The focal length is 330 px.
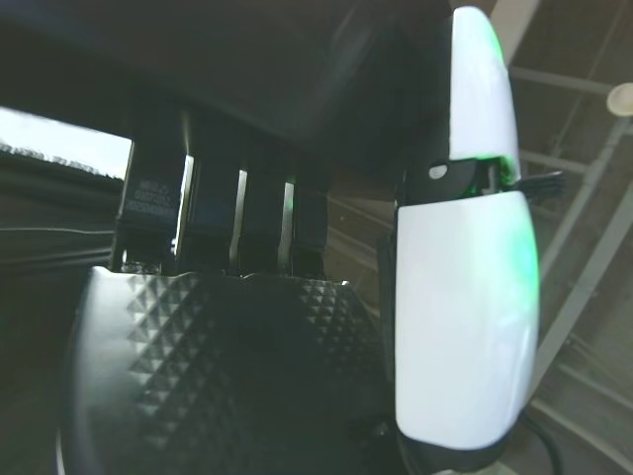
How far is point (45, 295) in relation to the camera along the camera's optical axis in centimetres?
49.0

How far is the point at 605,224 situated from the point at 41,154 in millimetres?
2442

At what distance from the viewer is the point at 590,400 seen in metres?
2.03

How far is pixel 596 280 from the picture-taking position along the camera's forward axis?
1.89 metres

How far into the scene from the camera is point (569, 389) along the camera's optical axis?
6.805 ft

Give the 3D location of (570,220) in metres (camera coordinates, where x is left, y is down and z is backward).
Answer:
(-1.329, -0.224, -1.770)

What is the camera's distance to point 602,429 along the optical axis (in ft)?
6.56

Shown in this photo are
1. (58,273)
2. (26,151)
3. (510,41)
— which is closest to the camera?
(26,151)

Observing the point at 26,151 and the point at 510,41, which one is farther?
the point at 510,41

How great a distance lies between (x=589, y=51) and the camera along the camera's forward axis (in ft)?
6.37

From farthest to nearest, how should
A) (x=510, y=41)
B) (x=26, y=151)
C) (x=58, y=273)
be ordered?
1. (x=510, y=41)
2. (x=58, y=273)
3. (x=26, y=151)

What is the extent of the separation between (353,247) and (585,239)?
4.705ft

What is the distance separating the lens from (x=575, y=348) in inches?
80.06

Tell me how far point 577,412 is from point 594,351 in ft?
1.37

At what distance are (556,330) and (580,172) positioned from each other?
36.89 inches

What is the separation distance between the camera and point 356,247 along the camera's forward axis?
2435 millimetres

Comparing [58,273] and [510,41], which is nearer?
[58,273]

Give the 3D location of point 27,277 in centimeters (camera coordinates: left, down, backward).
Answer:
(44.8, 2.4, -47.8)

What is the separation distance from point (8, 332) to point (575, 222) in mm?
2254

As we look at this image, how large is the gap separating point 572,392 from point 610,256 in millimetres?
898

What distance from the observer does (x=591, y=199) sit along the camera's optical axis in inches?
67.84

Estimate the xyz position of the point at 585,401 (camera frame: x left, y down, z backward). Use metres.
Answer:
(-1.644, 0.893, -2.040)

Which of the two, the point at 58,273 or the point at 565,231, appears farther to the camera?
the point at 565,231
